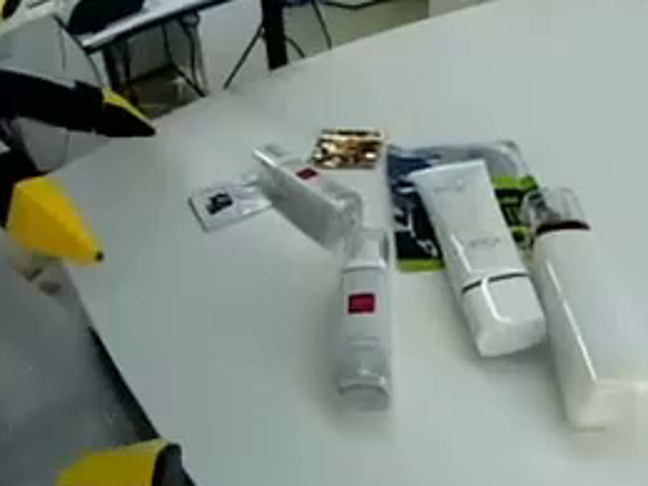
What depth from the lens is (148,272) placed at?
15.00 inches

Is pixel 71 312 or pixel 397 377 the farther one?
pixel 71 312

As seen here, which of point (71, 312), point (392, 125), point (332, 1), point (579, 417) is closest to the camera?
point (579, 417)

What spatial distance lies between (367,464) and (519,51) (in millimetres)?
605

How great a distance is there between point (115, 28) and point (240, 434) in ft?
1.498

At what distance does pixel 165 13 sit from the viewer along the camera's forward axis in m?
0.546

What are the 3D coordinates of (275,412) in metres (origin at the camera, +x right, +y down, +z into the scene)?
(-0.030, 0.089, 0.272)

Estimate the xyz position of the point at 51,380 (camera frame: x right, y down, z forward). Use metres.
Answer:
(-0.188, 0.089, 0.309)

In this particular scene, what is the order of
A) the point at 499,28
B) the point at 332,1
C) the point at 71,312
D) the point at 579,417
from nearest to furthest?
1. the point at 579,417
2. the point at 71,312
3. the point at 499,28
4. the point at 332,1

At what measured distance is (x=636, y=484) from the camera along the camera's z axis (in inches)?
7.64

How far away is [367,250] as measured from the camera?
1.062 feet

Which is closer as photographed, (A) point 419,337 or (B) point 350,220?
(A) point 419,337

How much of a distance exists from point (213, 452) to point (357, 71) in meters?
0.513

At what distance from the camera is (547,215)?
304 millimetres

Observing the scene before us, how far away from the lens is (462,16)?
2.666ft

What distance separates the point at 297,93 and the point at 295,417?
0.428 m

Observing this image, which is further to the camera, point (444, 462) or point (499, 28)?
point (499, 28)

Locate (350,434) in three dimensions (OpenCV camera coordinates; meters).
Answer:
(0.009, 0.096, 0.253)

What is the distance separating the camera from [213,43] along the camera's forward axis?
205.5cm

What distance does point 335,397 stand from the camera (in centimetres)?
27.3

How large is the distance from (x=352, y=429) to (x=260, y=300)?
0.382 feet

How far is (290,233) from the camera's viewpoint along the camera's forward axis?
0.391 meters

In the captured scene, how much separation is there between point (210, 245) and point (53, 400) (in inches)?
6.57
